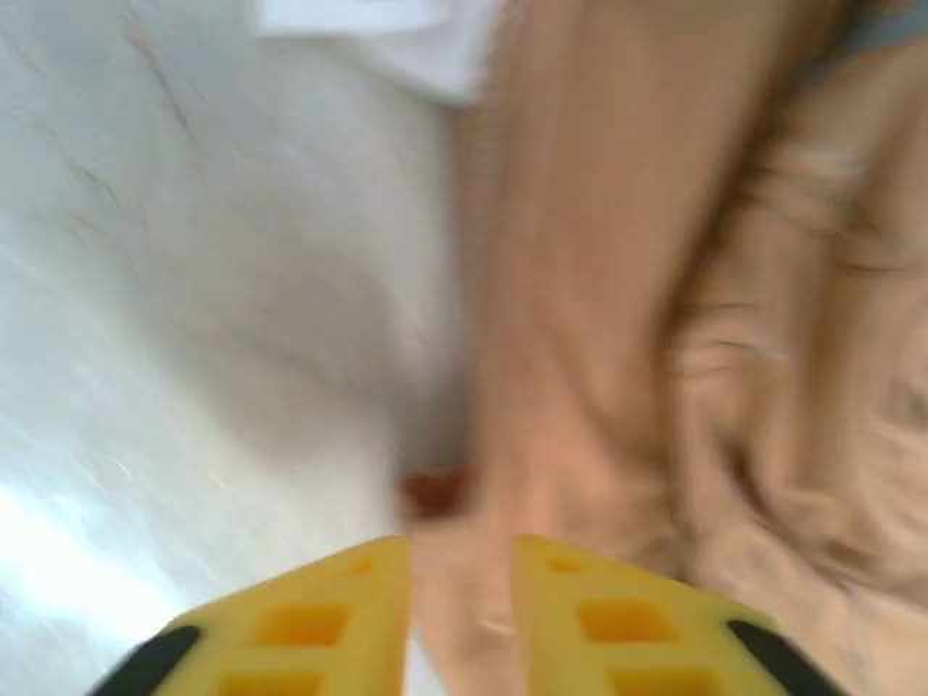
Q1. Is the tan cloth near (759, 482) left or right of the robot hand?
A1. Right, I think.

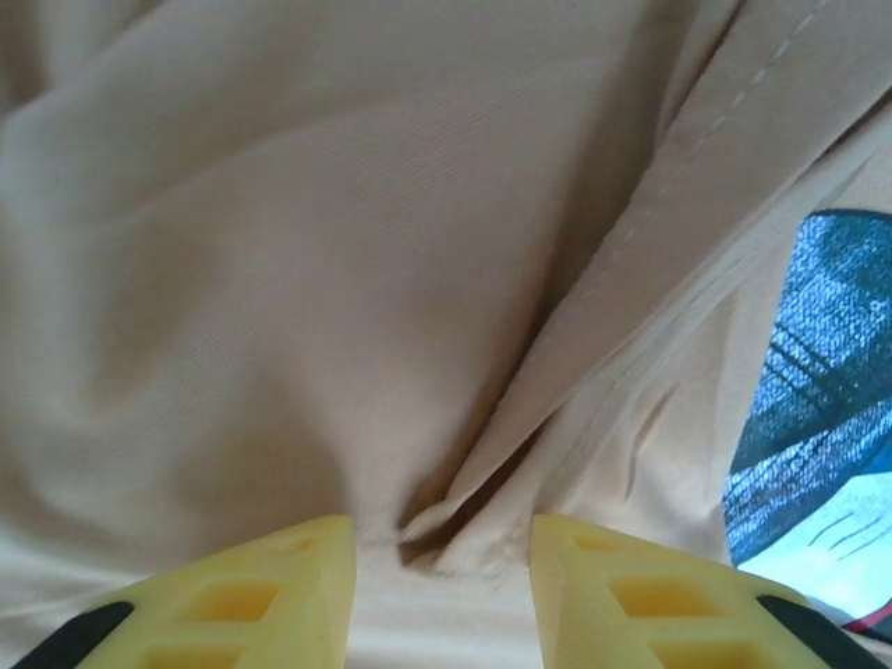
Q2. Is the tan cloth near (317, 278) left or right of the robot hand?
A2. Left, I think.

